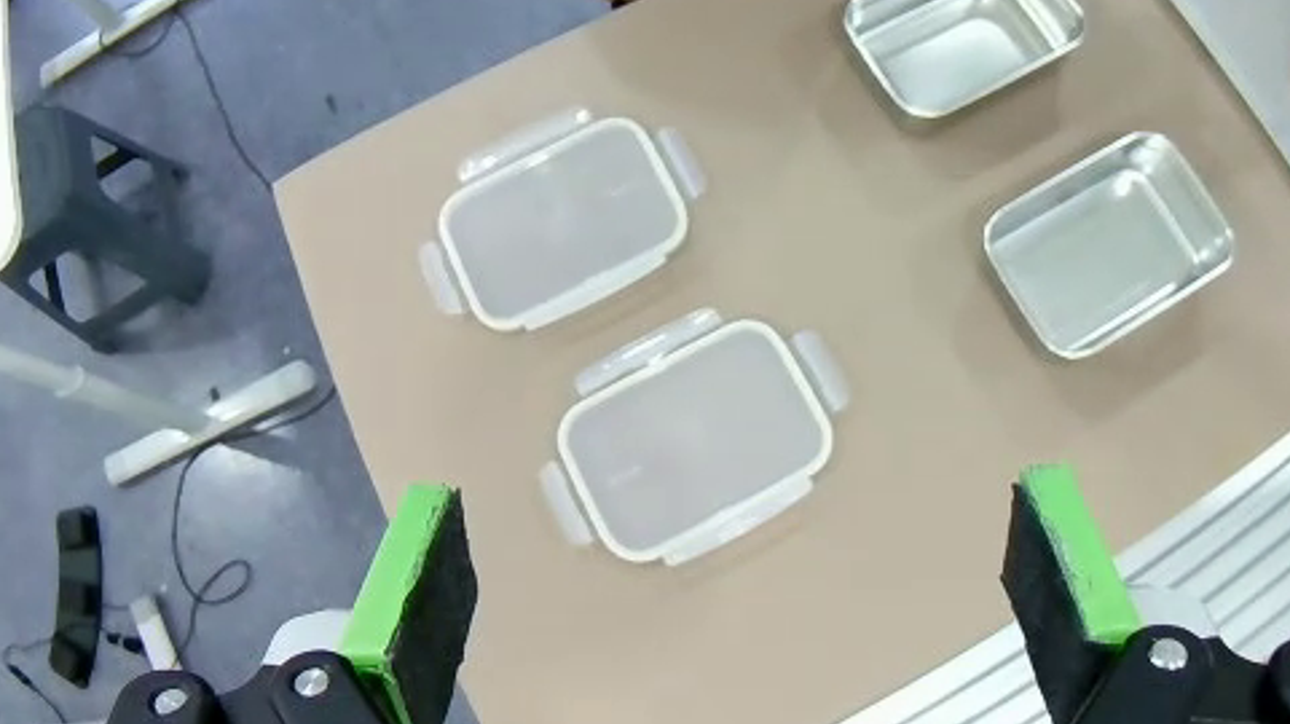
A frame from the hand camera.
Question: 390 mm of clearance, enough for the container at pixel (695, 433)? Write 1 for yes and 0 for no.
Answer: 1

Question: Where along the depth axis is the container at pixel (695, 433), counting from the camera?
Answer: Approx. 713 mm.

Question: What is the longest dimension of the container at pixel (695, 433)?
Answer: Approx. 240 mm.

